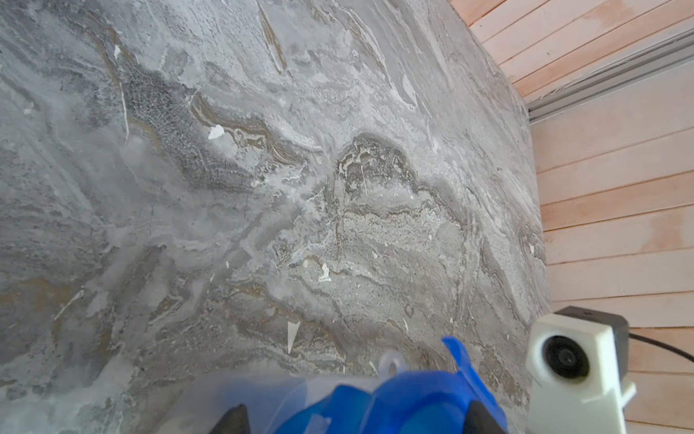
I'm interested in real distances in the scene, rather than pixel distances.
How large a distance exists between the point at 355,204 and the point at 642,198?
0.608 meters

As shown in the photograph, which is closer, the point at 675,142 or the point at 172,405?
the point at 172,405

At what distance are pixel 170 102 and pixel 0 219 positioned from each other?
0.313ft

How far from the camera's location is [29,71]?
164 mm

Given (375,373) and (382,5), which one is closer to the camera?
(375,373)

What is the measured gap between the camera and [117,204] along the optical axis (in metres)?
0.177

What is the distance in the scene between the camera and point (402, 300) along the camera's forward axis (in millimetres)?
315

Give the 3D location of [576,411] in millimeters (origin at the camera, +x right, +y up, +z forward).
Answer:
(106, -84, 157)

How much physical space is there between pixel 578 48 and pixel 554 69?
0.175 feet

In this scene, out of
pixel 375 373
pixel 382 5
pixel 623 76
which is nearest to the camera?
pixel 375 373

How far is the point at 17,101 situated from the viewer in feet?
0.522

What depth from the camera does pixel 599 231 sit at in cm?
64.7

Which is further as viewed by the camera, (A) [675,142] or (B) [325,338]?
(A) [675,142]

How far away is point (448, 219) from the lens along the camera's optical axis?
1.309 feet

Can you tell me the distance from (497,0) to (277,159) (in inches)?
20.61

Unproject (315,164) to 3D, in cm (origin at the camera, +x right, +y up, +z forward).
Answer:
(-2.4, 3.8, 27.5)

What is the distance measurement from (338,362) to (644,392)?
23.51 inches

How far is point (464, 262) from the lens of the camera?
406 mm

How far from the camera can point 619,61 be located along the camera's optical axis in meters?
0.660

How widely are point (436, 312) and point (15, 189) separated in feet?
1.053

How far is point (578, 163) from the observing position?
27.47 inches

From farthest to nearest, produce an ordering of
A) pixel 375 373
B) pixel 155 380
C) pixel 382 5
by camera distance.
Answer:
pixel 382 5 → pixel 375 373 → pixel 155 380

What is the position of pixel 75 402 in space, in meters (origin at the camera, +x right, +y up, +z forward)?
(-0.117, -0.075, 0.151)
